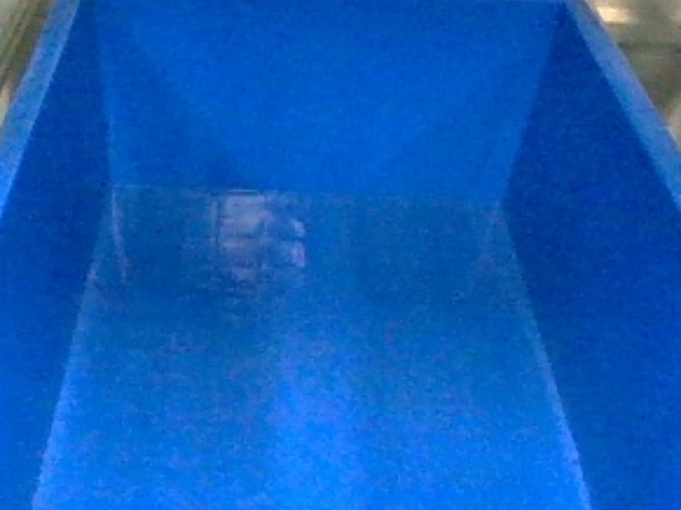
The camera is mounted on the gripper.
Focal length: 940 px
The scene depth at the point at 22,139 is 50.4 cm.
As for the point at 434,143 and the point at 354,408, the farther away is the point at 434,143.
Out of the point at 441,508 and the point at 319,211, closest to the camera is the point at 441,508.
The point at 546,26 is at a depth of 71.3 cm.
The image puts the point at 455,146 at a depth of 77.0 cm.
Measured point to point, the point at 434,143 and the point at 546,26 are 11.9 cm apart.
